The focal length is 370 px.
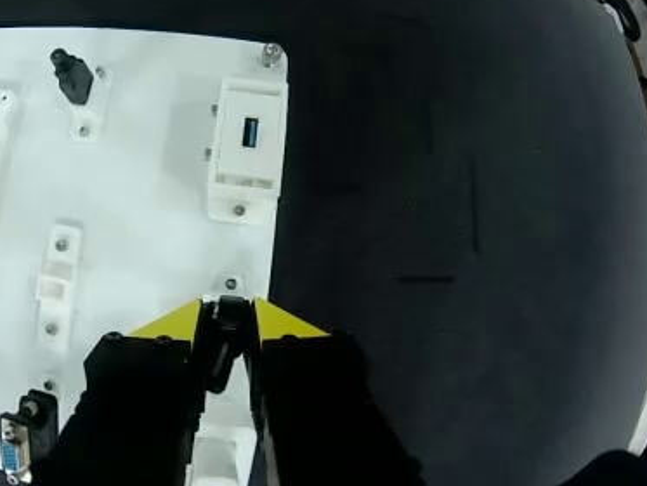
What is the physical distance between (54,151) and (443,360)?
0.746 ft

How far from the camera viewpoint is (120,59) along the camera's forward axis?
0.472 ft

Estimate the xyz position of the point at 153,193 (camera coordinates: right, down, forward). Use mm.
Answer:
(-74, -20, 147)

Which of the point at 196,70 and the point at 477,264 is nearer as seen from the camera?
the point at 196,70

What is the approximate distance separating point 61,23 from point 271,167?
15.2cm

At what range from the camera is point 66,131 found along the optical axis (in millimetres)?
135

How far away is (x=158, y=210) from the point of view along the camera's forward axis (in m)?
0.148

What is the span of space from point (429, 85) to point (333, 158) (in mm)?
81

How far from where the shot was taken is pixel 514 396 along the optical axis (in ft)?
0.689

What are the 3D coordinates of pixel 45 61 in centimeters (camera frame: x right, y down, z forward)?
(-14.0, -8.9, 13.1)

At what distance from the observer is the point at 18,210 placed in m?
0.127

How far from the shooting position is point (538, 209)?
221 millimetres

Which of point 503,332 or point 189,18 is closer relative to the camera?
point 189,18

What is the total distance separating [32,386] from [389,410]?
0.586 feet

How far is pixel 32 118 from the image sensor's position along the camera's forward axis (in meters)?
0.129

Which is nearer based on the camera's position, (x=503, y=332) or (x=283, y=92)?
(x=283, y=92)

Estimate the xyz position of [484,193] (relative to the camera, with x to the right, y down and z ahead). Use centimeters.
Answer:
(9.9, -2.5, 20.6)

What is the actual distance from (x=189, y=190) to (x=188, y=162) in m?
0.013

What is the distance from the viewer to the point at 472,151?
0.674 feet

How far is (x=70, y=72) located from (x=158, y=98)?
0.050m

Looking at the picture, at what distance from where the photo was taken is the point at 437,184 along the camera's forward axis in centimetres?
19.6
